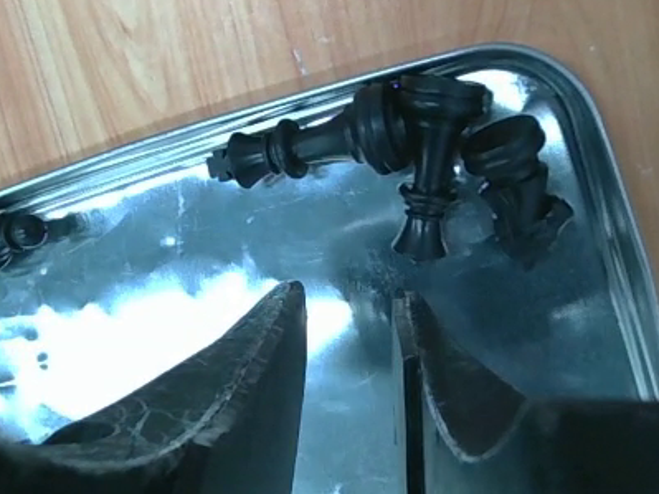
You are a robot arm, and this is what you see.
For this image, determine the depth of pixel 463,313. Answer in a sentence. Pixel 463,313 sits about 16.4 centimetres away.
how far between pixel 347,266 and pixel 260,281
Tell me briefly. roughly 2.3 centimetres
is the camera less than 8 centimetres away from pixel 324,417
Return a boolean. False
